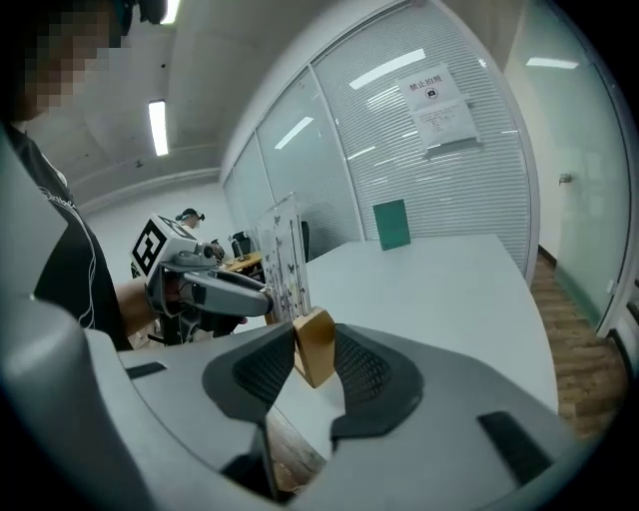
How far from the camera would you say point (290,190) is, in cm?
160.3
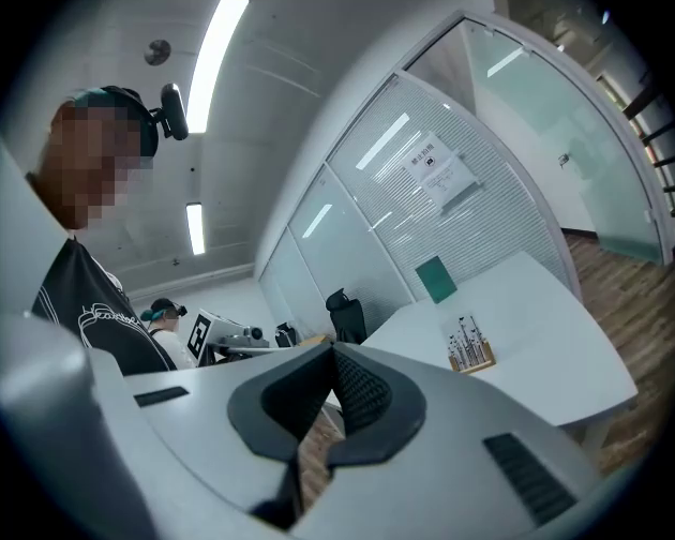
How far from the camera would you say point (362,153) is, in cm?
127.0
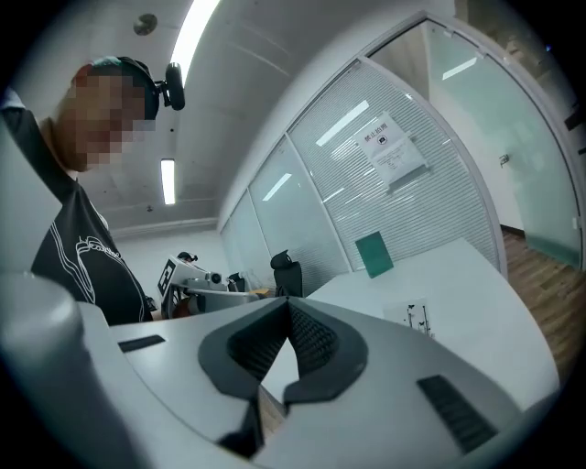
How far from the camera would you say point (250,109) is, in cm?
192.6
